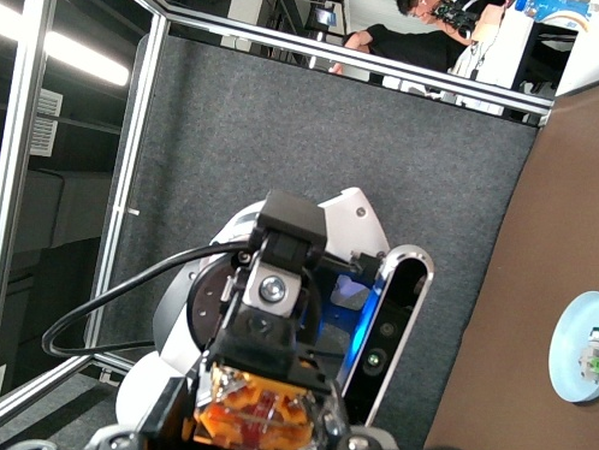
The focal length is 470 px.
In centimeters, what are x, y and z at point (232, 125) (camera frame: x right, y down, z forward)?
(-22.1, -32.8, 154.1)

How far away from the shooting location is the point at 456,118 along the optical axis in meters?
1.40

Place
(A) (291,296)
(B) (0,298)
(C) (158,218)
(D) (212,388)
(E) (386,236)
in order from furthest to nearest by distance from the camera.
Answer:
(C) (158,218)
(E) (386,236)
(B) (0,298)
(A) (291,296)
(D) (212,388)

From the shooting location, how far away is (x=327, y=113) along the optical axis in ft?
4.84

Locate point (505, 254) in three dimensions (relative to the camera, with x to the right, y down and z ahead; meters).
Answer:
(0.570, 0.082, 1.300)

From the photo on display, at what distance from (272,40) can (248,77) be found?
162 mm

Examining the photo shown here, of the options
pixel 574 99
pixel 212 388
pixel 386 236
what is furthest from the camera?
pixel 386 236

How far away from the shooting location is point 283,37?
1.39 metres

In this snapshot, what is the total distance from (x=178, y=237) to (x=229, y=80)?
21.99 inches

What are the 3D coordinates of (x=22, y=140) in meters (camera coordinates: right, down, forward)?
(-0.607, -0.186, 0.998)

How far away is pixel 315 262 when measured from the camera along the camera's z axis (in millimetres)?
226

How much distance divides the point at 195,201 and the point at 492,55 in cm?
174.5

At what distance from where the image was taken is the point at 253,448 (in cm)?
13.2

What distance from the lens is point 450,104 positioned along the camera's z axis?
1404 millimetres

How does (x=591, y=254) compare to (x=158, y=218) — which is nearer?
(x=591, y=254)

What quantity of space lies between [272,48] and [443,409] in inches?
49.34

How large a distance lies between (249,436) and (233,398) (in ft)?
0.04

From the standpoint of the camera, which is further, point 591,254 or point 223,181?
point 223,181

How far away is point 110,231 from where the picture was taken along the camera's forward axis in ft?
5.07

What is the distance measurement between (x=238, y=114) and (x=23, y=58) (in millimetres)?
684

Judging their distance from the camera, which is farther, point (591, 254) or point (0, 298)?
point (0, 298)

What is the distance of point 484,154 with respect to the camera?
4.576 feet

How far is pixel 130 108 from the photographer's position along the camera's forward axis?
1499 mm
